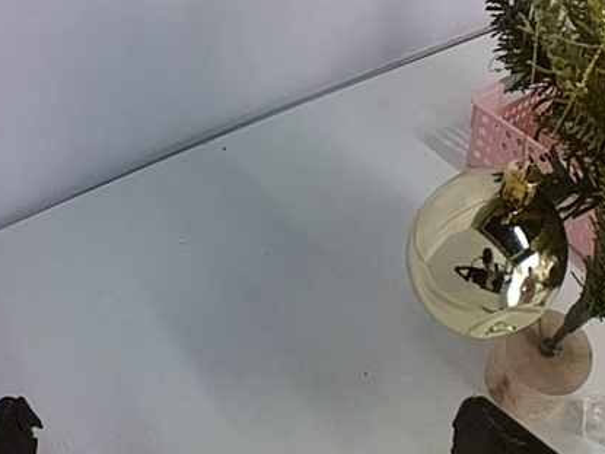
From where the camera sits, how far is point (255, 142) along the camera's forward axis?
556 mm

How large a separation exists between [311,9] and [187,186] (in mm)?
260

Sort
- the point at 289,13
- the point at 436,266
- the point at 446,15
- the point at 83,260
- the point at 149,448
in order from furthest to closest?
the point at 446,15
the point at 289,13
the point at 83,260
the point at 149,448
the point at 436,266

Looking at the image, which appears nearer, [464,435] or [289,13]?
[464,435]

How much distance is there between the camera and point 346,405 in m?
0.355

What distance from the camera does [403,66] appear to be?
0.676 m

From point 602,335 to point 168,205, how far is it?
43.6 centimetres

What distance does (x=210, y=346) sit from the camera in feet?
1.259

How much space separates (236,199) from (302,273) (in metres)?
0.112

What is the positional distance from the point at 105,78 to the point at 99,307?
0.225 m

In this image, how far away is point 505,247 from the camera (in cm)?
14.9

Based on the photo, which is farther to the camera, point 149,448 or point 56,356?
point 56,356

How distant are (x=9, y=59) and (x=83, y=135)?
120 mm

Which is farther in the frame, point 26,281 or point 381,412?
point 26,281

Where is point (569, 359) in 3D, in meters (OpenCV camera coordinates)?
(0.198, 0.101, 0.326)

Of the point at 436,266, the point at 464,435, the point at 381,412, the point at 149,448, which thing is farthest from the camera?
the point at 381,412

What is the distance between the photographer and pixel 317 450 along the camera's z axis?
0.331 m

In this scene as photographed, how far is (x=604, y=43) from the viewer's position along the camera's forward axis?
104 millimetres

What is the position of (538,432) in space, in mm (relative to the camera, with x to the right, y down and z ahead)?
(185, 161, 337)

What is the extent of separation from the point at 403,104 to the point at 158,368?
1.431 ft

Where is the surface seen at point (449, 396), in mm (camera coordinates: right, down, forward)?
(115, 131, 360)

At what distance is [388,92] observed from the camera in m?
0.634

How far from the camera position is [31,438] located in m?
0.092
